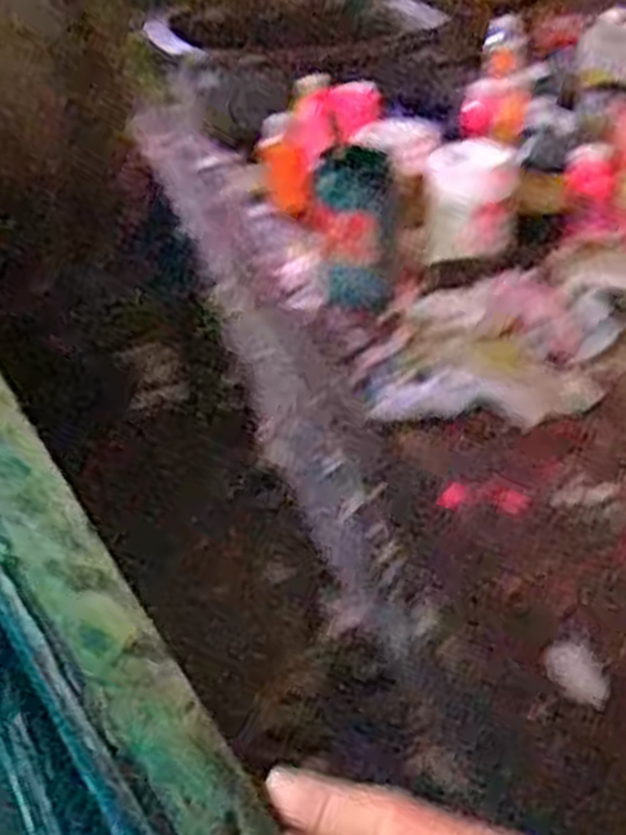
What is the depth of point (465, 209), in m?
1.118
